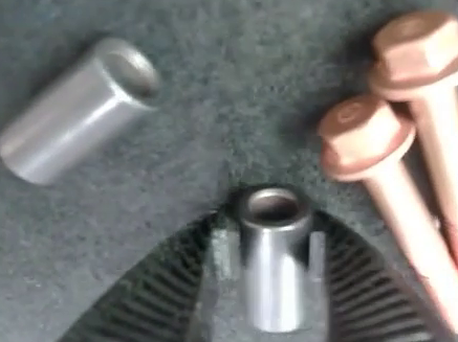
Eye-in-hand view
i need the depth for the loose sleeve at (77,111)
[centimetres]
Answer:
around 11.9 cm
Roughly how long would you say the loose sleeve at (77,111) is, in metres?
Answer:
around 0.048 m
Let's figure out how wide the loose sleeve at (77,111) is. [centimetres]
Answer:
around 1.9 cm
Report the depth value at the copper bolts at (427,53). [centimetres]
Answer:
around 10.6 cm
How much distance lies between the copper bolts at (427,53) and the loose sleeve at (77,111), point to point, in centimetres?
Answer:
around 8.5 cm
